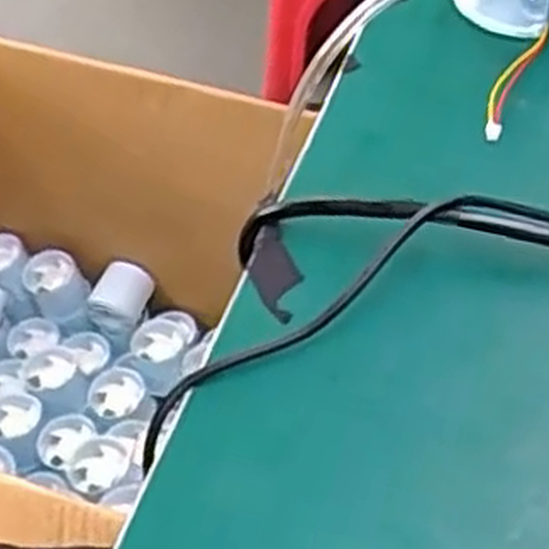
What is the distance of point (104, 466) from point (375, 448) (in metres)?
0.633

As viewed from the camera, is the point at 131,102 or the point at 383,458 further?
the point at 131,102

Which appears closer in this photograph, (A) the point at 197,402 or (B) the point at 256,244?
(A) the point at 197,402

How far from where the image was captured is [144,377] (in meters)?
0.995

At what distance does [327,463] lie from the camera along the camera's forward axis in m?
0.277

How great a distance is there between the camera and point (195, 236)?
1.016 metres

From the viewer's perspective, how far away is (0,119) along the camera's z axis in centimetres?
97.4

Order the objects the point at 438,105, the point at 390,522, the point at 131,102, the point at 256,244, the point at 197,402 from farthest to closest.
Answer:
the point at 131,102 → the point at 438,105 → the point at 256,244 → the point at 197,402 → the point at 390,522

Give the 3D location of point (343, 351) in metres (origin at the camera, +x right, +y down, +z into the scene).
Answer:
(0.019, 0.022, 0.298)

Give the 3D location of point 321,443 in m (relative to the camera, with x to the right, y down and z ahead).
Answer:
(0.012, 0.044, 0.280)

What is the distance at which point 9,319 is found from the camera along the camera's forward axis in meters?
1.091

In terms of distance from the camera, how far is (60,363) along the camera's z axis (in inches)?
40.07

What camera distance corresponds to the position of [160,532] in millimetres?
270

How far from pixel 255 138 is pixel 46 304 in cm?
33.9

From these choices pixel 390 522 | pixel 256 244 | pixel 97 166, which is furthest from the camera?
pixel 97 166

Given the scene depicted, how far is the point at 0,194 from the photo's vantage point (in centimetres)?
106.2

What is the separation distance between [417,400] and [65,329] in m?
0.842

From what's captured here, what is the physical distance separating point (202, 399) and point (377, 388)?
4.9cm

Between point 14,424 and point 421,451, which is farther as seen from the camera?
point 14,424

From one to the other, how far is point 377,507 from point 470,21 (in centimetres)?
20.2

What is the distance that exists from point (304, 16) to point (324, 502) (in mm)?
874

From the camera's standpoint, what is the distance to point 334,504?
0.271 meters

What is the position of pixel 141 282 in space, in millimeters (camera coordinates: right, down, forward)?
(-134, 7, 1080)
